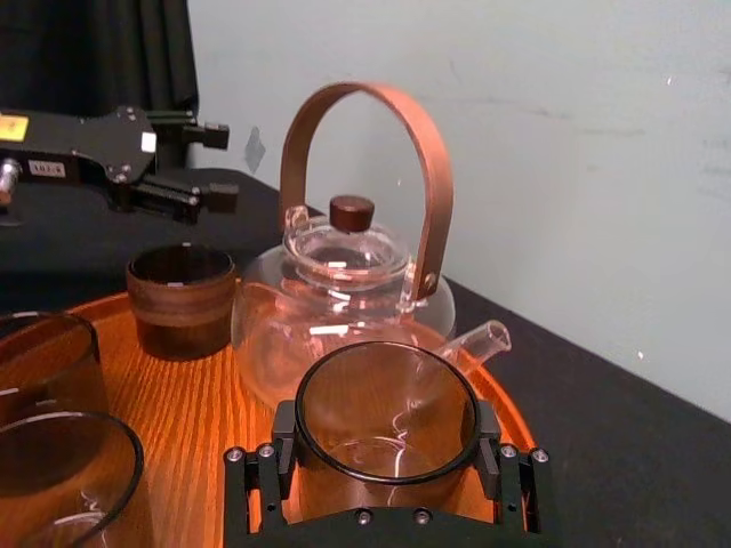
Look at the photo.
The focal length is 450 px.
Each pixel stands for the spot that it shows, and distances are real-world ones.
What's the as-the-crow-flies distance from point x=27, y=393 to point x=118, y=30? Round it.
87 cm or so.

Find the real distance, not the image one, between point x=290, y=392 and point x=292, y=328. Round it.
I'd say 4 cm.

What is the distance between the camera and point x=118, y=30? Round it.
About 82 cm from the camera.

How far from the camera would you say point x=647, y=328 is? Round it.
Roughly 35 cm from the viewpoint.

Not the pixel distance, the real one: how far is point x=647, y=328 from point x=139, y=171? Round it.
My estimate is 39 cm.

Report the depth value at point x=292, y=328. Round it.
Depth: 25 cm.

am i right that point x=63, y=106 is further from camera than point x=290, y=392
yes

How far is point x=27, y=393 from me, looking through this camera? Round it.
Somewhere near 19 cm.

